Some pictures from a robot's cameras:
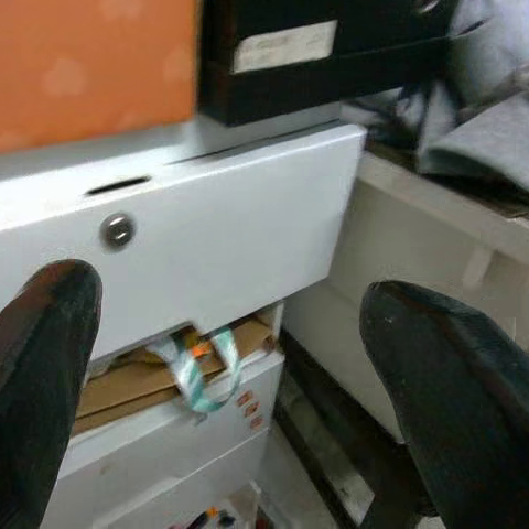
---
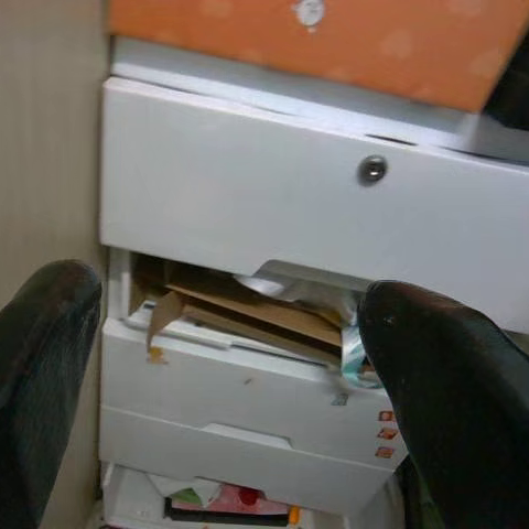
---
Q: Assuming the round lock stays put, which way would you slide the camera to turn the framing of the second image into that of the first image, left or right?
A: right
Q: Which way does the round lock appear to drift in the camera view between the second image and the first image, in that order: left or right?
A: left
